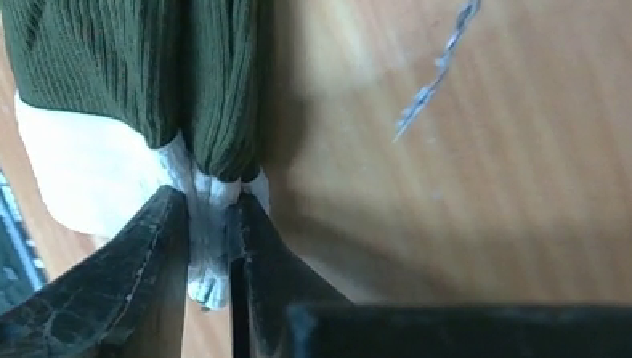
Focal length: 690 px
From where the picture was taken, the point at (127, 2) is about 124 mm away.
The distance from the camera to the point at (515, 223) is 105 mm.
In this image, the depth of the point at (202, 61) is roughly 125 mm.
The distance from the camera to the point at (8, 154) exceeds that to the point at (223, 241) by 124 mm.
